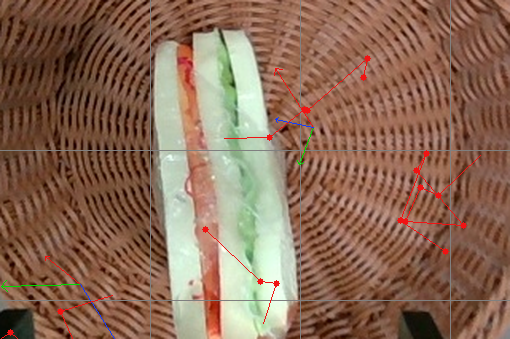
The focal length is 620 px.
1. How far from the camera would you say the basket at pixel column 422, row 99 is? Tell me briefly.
Looks like 0.314 m.
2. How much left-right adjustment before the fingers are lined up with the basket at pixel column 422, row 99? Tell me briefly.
About 0.092 m to the right, I think.
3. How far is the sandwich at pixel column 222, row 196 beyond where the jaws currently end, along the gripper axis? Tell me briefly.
Roughly 0.093 m.
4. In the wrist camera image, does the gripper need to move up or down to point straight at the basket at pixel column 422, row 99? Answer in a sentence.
It has to go up to point at the basket at pixel column 422, row 99.
